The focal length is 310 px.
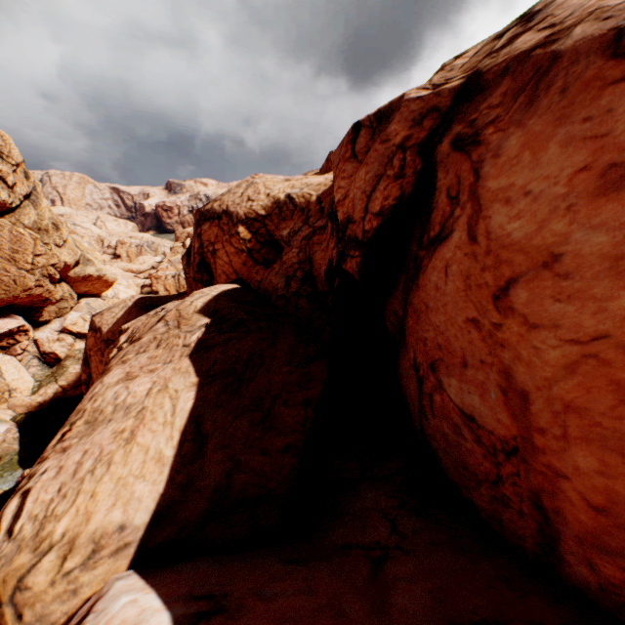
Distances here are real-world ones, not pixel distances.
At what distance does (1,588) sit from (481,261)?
11.8m

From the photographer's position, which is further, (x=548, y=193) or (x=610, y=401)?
(x=548, y=193)

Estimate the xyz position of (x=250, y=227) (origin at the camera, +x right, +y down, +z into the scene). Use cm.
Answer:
(-351, -484, 1769)

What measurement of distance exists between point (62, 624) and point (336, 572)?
570cm

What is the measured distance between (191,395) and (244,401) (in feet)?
5.61

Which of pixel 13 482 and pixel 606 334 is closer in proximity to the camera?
pixel 606 334

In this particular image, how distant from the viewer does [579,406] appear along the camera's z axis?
4.37m

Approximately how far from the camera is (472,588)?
17.0ft

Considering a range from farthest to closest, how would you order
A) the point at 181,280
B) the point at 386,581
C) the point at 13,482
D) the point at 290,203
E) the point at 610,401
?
the point at 181,280
the point at 13,482
the point at 290,203
the point at 386,581
the point at 610,401

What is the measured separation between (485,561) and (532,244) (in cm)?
571

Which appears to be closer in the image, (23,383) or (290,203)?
(290,203)

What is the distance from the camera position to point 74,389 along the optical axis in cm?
3716

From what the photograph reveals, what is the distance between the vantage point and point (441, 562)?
225 inches

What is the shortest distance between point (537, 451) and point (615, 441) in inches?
47.4

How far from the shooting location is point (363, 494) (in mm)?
8133

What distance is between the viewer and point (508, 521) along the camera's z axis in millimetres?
5891

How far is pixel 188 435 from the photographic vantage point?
8609mm

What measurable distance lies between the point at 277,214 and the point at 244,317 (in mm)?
7421

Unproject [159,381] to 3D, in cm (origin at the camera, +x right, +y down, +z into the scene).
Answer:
(-504, 227, 1031)

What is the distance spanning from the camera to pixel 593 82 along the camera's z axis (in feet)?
15.3

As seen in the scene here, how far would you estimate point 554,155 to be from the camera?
5051 mm

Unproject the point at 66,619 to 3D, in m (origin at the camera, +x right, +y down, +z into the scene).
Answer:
(-5.04, 6.30, 6.41)

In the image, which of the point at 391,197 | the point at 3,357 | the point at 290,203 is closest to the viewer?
the point at 391,197
